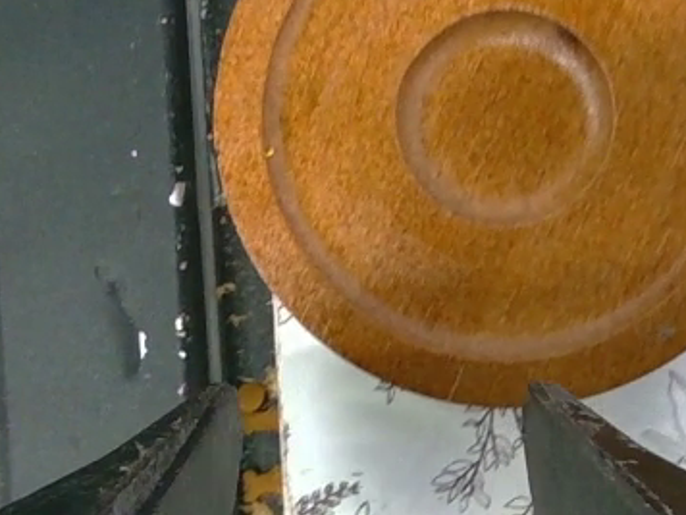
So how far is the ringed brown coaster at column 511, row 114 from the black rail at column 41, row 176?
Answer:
96mm
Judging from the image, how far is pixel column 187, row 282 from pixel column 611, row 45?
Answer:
94mm
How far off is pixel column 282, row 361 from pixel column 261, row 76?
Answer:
56mm
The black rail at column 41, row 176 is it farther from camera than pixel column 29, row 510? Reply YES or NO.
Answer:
YES
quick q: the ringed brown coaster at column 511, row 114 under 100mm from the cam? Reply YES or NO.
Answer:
NO
